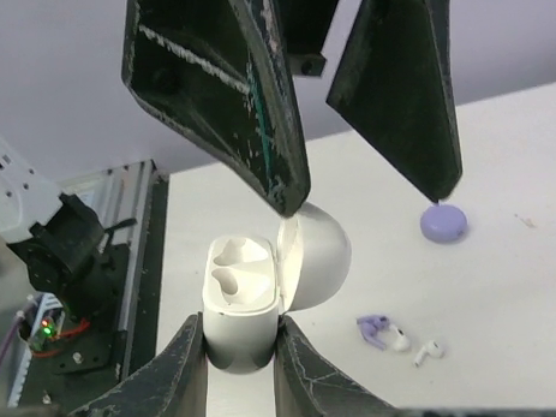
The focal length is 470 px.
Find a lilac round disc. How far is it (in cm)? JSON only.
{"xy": [444, 221], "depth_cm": 52.1}
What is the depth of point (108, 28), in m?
0.643
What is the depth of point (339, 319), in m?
0.487
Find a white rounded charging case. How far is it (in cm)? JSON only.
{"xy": [255, 281], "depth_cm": 12.9}
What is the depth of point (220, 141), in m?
0.147
